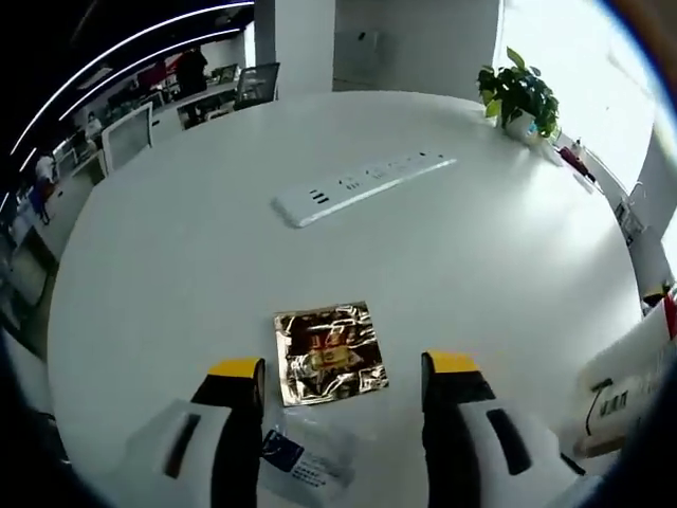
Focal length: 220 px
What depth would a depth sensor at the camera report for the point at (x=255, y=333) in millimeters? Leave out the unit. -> 134
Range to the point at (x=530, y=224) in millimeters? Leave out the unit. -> 222
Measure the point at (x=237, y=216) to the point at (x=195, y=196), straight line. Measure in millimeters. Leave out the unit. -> 93
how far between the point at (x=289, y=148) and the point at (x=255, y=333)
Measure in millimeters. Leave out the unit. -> 278
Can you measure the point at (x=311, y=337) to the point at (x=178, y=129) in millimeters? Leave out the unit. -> 2060
